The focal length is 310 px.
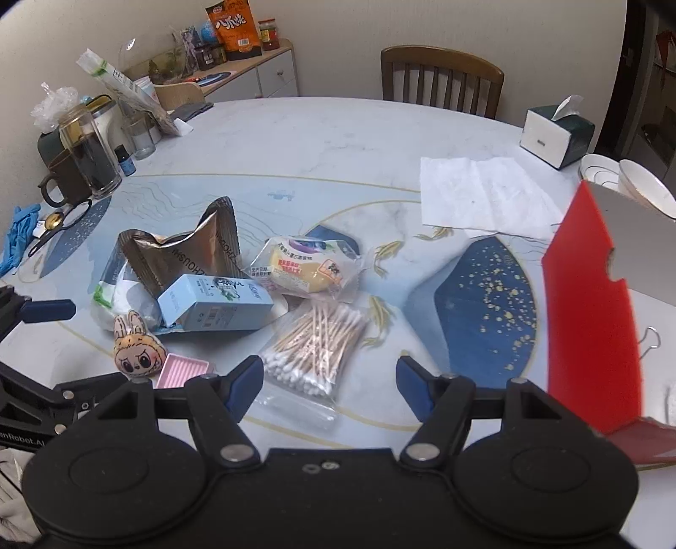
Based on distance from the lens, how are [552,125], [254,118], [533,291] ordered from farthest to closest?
[254,118] → [552,125] → [533,291]

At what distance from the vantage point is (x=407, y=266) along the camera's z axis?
0.900ft

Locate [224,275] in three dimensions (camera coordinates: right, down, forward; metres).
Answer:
(-0.089, -0.011, 0.233)

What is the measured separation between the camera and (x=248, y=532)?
0.036m

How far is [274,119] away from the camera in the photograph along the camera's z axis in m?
0.493

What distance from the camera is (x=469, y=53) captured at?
764 millimetres

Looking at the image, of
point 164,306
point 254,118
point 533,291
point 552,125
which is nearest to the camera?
point 164,306

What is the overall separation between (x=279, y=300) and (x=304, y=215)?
115 millimetres

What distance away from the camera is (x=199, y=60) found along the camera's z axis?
78.4 cm

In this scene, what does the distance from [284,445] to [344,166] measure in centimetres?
32.3

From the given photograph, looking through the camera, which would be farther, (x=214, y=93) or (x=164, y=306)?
(x=214, y=93)

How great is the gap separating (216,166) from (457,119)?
1.325ft

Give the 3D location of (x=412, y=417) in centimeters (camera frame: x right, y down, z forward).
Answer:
(5.0, 8.8, 19.7)

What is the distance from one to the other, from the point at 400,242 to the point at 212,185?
262 mm

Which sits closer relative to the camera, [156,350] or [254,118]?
[156,350]

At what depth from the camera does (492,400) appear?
79mm

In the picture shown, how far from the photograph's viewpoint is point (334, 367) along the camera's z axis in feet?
0.692

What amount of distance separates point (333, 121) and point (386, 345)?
1.294 feet

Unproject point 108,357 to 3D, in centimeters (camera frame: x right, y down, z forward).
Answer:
(-22.0, 6.5, 23.3)

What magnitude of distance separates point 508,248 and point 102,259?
0.475 metres

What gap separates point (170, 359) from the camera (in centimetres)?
22.3

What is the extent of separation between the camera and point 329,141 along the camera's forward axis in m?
0.418

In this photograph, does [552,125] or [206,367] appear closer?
[206,367]
